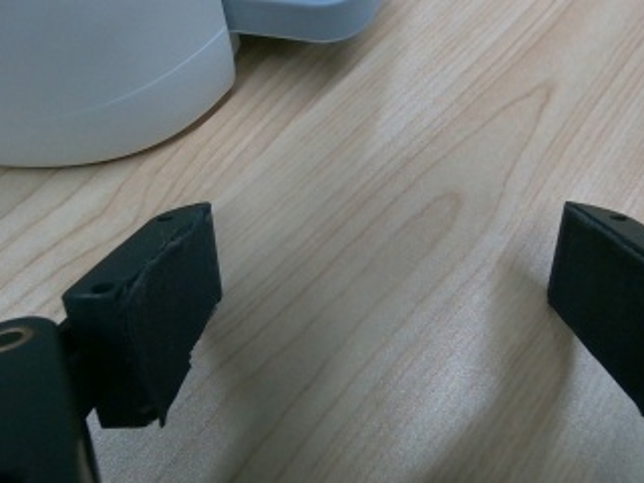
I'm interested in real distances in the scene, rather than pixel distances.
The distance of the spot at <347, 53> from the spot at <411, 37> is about 2 cm.
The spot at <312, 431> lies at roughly 9 cm from the camera.
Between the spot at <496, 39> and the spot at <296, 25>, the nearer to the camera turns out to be the spot at <296, 25>.
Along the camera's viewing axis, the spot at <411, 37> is 14 cm out.
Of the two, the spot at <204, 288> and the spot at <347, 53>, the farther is the spot at <347, 53>.
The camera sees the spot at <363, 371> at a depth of 10 cm.
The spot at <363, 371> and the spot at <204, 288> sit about 4 cm from each other.
